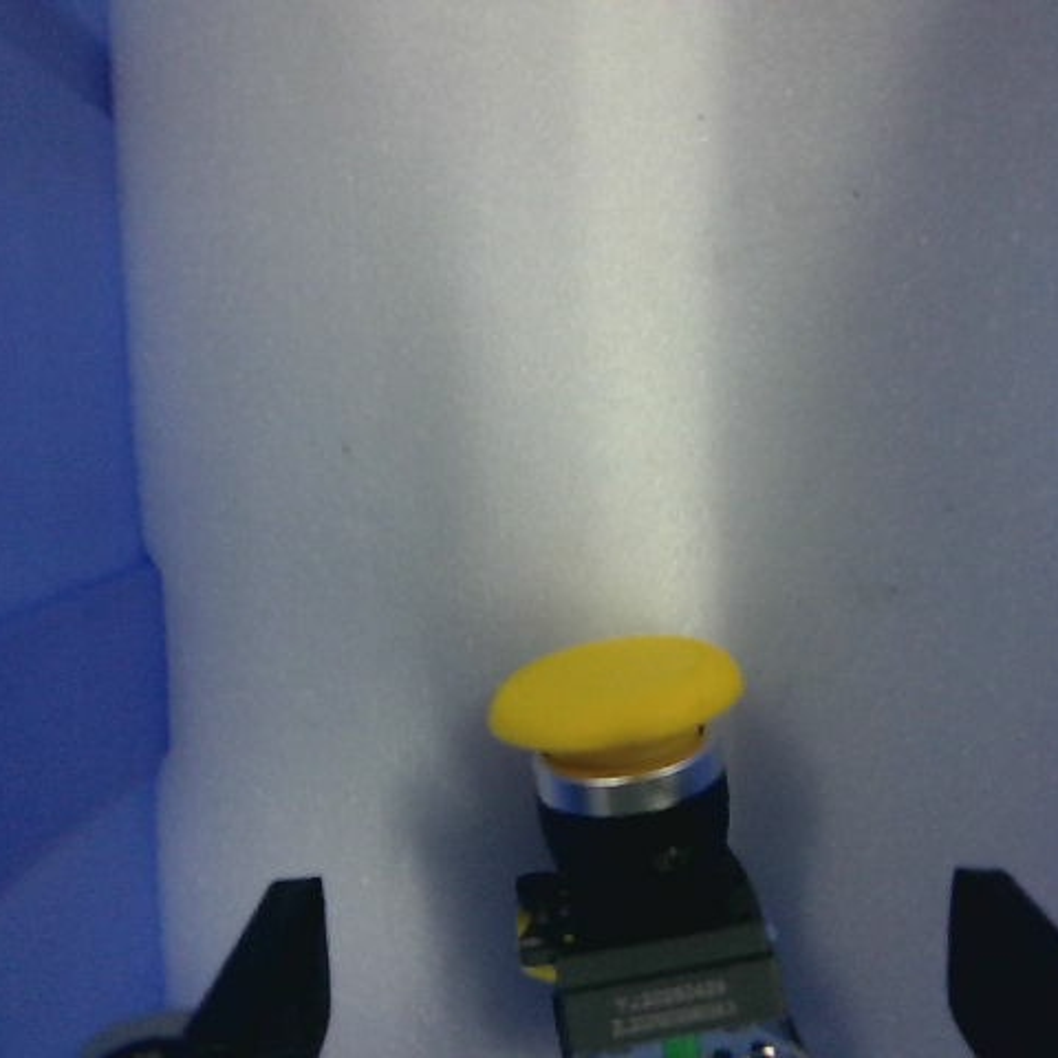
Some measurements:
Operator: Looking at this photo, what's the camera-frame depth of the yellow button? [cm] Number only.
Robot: 16.1
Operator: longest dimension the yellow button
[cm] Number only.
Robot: 4.2
